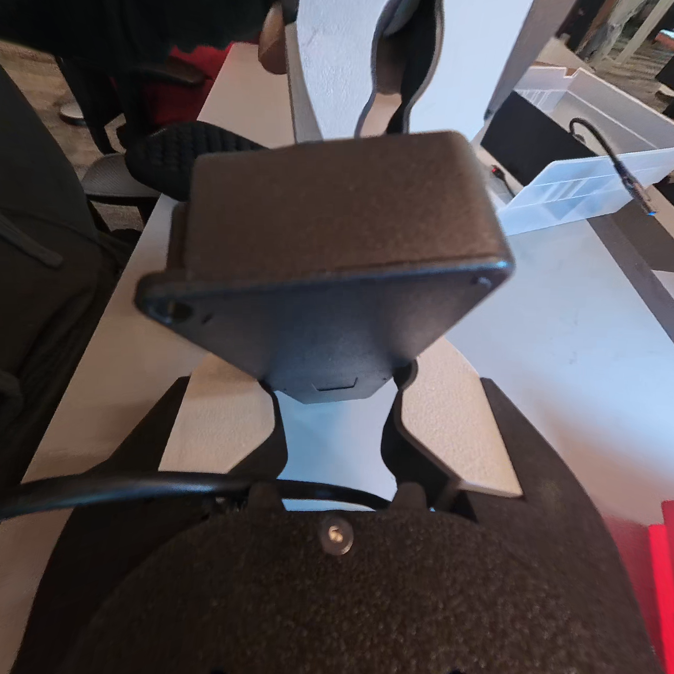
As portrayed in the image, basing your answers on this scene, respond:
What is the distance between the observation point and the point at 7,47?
1.86m

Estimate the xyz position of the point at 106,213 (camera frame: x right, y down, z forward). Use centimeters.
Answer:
(-96.1, -51.2, 117.7)

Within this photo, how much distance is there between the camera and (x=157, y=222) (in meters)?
0.28

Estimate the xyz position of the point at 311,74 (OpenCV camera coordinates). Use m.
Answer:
(-0.007, -0.073, 0.079)

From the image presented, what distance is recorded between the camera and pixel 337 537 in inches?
2.07

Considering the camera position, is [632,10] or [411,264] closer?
[411,264]

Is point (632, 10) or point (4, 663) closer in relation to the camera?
point (4, 663)

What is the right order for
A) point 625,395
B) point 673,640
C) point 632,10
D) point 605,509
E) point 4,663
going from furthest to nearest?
point 632,10, point 625,395, point 605,509, point 673,640, point 4,663

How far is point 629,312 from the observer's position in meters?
0.32

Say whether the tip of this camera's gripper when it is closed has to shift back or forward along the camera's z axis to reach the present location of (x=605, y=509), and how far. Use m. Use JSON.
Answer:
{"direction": "forward", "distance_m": 0.063}

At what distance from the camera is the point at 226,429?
0.240 ft

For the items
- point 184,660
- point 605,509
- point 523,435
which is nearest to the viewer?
point 184,660

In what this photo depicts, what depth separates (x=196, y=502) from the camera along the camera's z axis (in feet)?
0.19

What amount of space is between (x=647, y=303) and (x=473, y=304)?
0.44 metres

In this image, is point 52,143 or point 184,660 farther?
point 52,143

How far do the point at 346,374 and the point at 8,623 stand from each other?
0.690 feet

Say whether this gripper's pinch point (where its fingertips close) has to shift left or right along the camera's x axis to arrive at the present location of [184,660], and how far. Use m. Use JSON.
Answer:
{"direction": "left", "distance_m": 0.020}

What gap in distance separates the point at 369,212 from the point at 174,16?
312 mm

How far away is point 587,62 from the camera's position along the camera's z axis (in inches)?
106.86

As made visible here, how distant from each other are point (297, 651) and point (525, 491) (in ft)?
0.17

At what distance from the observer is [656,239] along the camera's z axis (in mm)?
407

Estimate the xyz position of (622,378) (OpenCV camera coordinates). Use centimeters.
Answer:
(27.4, 4.0, 27.1)

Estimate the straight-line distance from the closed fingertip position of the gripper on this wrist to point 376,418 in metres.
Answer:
0.11

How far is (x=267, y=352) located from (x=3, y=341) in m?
0.22

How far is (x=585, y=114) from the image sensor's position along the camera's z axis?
0.43m

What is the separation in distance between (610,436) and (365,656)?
1.002ft

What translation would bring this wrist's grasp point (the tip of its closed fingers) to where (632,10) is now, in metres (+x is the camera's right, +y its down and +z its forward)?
(2.441, -2.687, 2.192)
